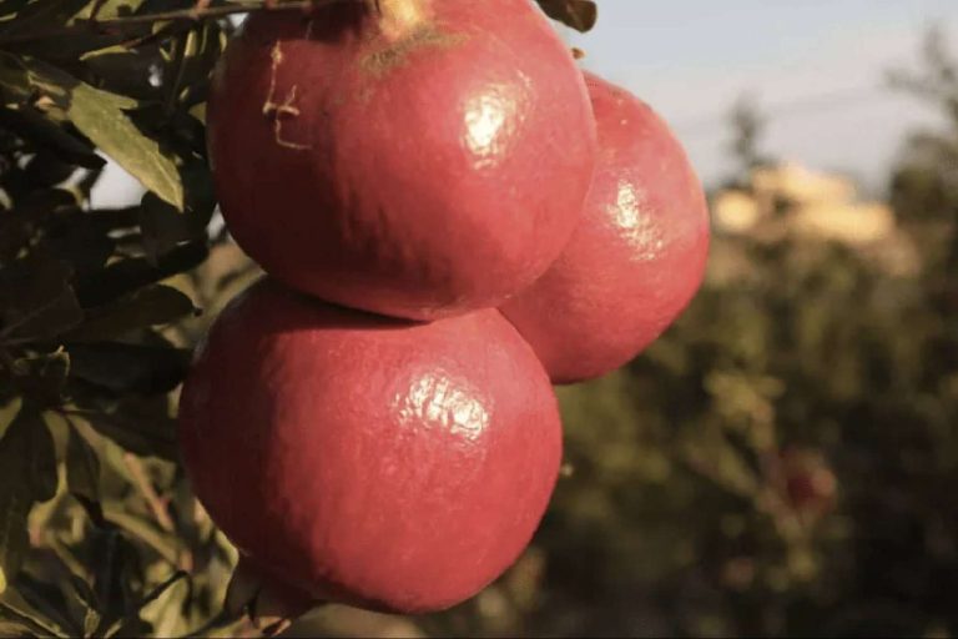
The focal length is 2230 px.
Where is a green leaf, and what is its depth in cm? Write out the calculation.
Location: (112, 130)
Edge pixels: (28, 60), (182, 195)
Span in the image = √((182 - 28)² + (195 - 60)²) = 205 px
True span ≈ 5.2 cm
Distance = focal length · true span / span in the image = 2230 · 5.2 / 205 = 56.6 cm
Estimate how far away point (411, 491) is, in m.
0.570
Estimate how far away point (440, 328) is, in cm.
58.7
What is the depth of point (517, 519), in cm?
59.7
